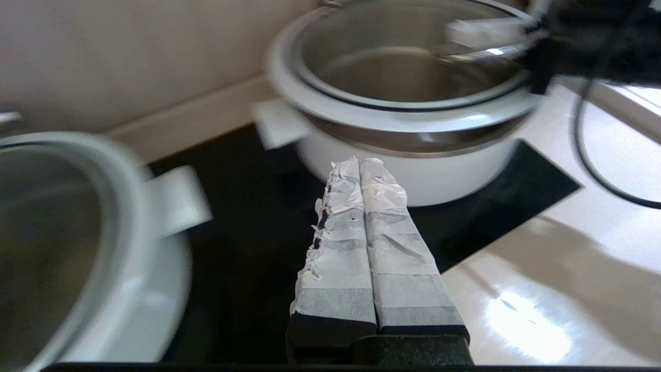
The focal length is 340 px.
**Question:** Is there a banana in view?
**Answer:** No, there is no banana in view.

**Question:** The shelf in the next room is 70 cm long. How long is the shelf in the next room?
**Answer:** The shelf in the next room is 70 cm long.

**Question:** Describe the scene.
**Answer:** Two white pots with side handles sit on a black surface beside a pale, shiny countertop. The gripper's taped fingers point in from the bottom, and a dark object with a cable is at the upper right. A light-coloured wall runs along the back.

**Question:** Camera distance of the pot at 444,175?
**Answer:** 0.365 meters

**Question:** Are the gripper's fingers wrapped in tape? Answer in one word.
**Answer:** Yes

